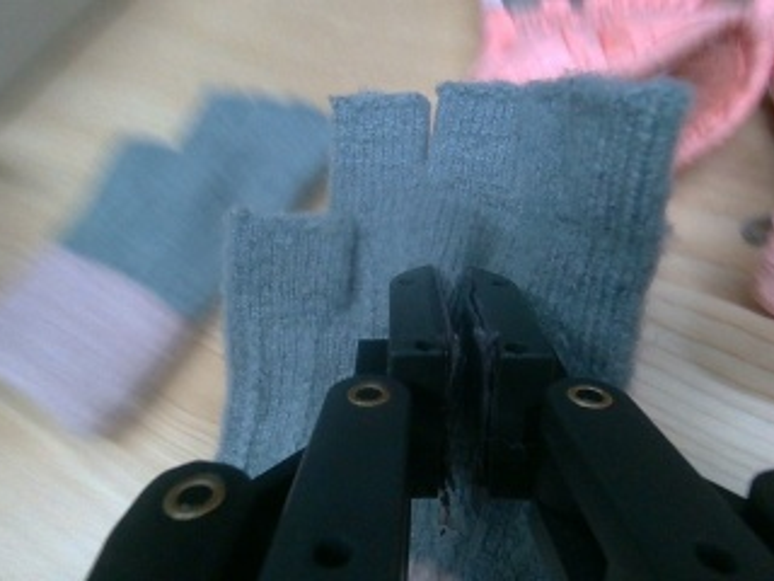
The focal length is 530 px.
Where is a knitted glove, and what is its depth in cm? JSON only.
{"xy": [78, 335], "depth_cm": 18.4}
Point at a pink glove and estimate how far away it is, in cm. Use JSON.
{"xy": [685, 39], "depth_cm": 15.3}
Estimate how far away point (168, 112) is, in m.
0.262
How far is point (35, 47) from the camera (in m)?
0.292
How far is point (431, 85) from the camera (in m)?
0.236
